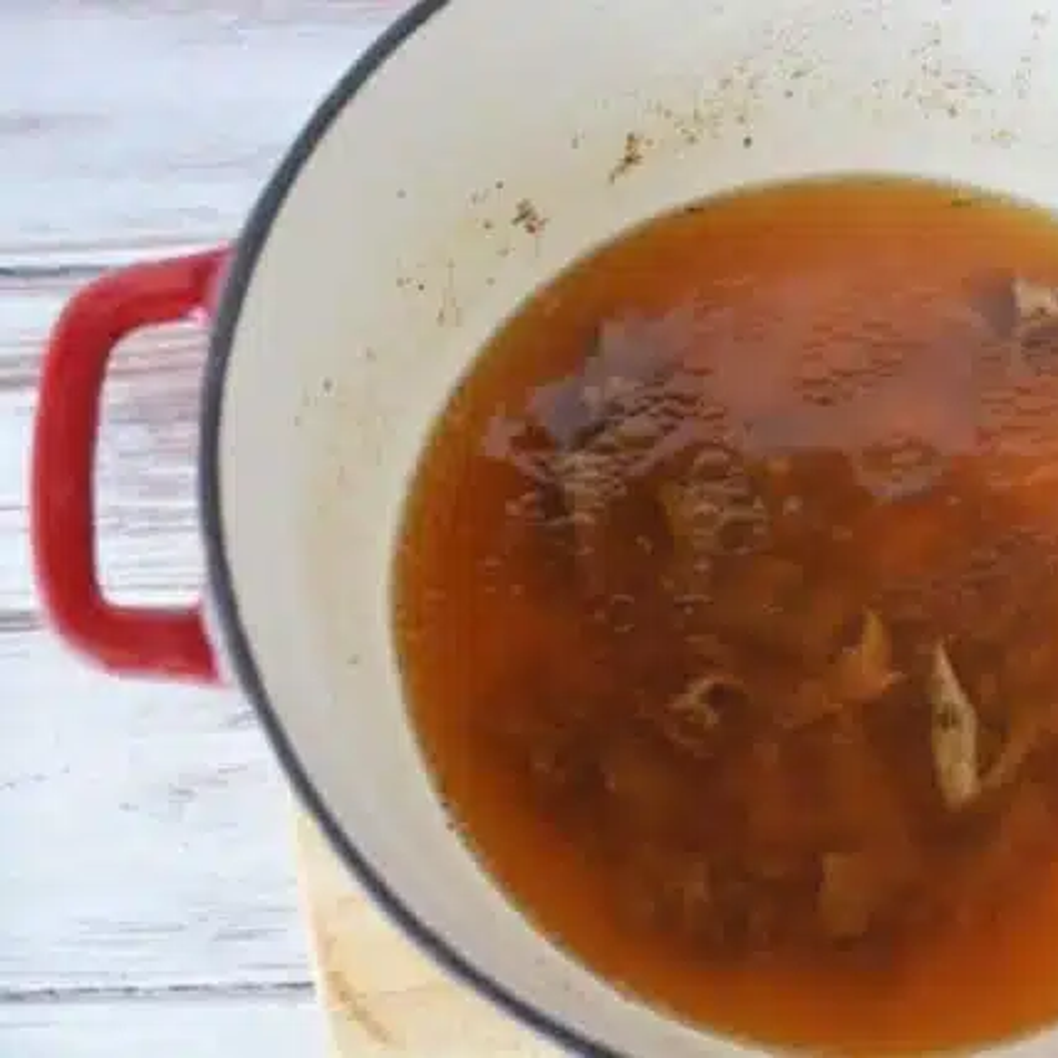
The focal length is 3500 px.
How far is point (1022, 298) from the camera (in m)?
0.853
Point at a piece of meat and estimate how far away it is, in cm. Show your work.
Location: (952, 732)
Edges: (937, 645), (962, 806)
Apparent span = sqrt((962 - 937)**2 + (806 - 645)**2) = 163 px
Actual span ~ 3.7 cm
Distance = focal length * actual span / apparent span = 3500 * 3.7 / 163 = 79.4 cm
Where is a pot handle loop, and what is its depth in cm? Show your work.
Location: (75, 469)
Edges: (105, 667), (115, 271)
Apparent span = sqrt((115 - 105)**2 + (667 - 271)**2) = 396 px
Actual span ~ 8.1 cm
Distance = focal length * actual span / apparent span = 3500 * 8.1 / 396 = 71.6 cm
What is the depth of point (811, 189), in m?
0.874
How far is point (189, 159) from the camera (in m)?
0.868
